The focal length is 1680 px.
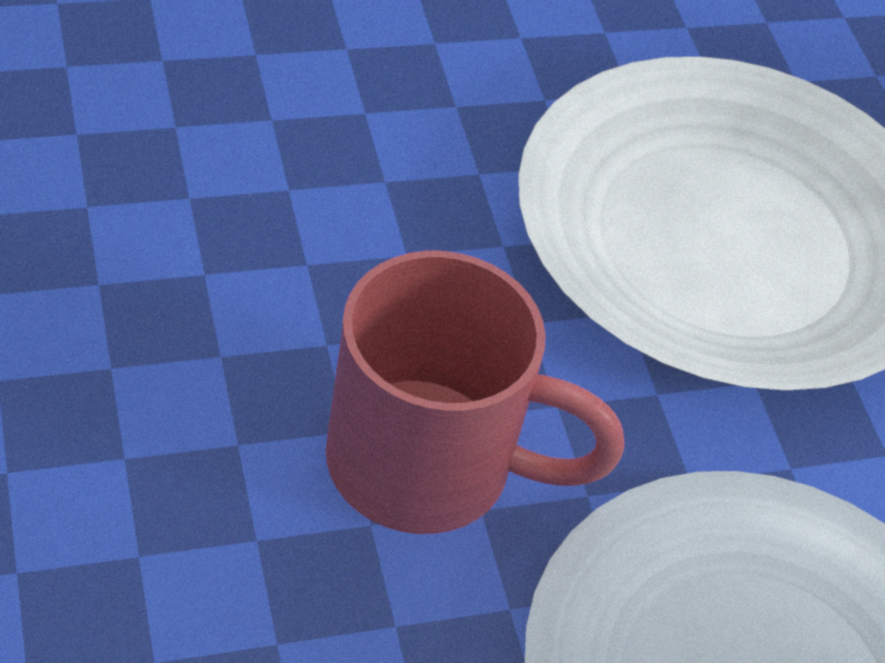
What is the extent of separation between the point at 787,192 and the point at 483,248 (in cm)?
14.4

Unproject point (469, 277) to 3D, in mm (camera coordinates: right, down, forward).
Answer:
(10, -19, 601)

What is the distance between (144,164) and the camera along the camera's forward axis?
71.0 centimetres

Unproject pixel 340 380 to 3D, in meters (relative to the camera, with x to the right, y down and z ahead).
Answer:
(-0.035, 0.017, 0.583)

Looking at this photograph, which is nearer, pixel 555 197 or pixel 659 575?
pixel 659 575

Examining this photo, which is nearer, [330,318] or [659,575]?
[659,575]

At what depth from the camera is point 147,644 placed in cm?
57.3

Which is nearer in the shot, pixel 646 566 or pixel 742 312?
pixel 646 566

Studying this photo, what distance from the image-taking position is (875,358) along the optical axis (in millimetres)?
669

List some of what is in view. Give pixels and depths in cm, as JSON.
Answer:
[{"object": "mug", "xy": [447, 356], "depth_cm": 63.8}]

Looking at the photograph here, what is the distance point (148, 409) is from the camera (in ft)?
2.075

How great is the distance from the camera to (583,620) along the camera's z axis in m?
0.588

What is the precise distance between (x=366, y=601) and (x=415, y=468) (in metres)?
0.053

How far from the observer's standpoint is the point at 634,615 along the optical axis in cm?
59.9

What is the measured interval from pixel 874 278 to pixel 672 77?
0.130 meters

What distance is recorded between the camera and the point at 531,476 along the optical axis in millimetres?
613

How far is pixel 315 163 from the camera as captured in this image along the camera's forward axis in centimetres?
72.3

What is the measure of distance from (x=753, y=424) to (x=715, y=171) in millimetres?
135
